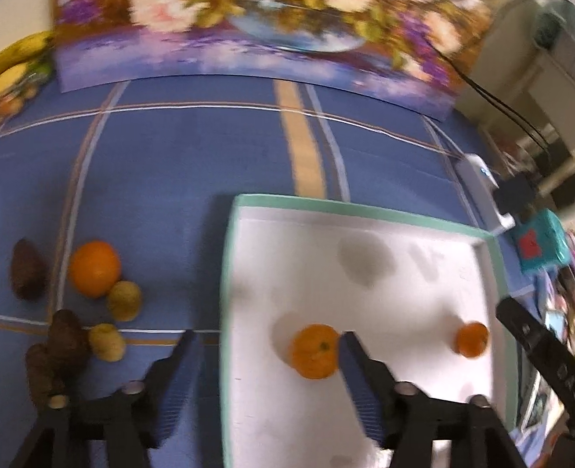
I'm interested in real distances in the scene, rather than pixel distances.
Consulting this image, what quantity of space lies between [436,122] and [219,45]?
1.173 ft

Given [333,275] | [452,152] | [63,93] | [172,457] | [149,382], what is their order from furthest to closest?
[452,152], [63,93], [333,275], [172,457], [149,382]

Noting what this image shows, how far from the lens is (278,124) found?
26.4 cm

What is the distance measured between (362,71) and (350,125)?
0.332 feet

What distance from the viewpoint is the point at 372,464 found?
14.6cm

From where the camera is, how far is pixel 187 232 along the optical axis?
19.3cm

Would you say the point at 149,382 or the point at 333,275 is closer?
the point at 149,382

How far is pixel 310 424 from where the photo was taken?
15.3 cm

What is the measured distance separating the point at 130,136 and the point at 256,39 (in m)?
0.19

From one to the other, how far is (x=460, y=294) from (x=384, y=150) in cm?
18.1

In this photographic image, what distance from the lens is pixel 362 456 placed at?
5.82 inches

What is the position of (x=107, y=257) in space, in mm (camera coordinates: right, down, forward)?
(-116, 13, 147)

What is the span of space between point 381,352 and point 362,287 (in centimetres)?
5.5

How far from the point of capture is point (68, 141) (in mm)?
201

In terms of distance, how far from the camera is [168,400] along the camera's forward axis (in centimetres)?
6.5

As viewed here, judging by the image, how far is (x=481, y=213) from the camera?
31.1 cm

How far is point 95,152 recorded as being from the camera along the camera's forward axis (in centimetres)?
20.2

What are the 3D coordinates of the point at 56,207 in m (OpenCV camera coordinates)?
(-0.199, -0.030, 0.171)

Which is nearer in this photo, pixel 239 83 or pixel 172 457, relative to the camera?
pixel 172 457

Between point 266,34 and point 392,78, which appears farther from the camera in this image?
point 392,78

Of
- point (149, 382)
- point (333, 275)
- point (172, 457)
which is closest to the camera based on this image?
point (149, 382)

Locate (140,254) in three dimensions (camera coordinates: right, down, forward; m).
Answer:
(-0.107, 0.013, 0.176)

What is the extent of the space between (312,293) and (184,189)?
13.1 centimetres
